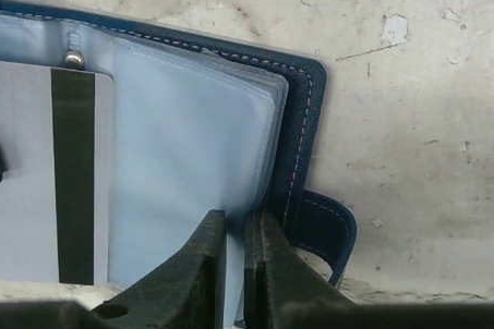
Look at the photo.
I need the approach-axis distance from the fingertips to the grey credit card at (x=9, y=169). 0.016 metres
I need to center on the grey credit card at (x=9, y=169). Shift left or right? Left
